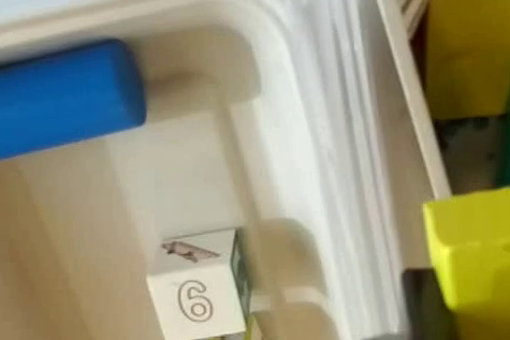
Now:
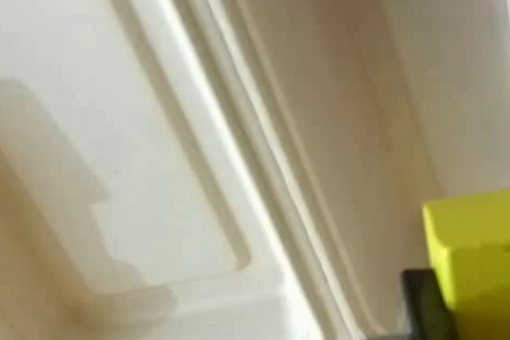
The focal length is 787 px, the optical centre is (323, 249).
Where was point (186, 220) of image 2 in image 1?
out of view
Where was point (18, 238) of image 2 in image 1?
out of view
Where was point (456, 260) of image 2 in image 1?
moved
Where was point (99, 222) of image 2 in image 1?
out of view
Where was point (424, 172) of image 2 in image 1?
out of view
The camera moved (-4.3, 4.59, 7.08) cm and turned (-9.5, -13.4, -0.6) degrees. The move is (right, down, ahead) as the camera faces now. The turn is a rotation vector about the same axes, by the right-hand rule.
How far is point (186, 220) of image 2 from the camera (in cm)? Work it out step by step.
Match in image 1: out of view, so can't triangulate
Estimated depth ≈ 31.2 cm
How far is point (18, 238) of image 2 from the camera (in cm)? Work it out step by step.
Match in image 1: out of view, so can't triangulate
Estimated depth ≈ 32.7 cm
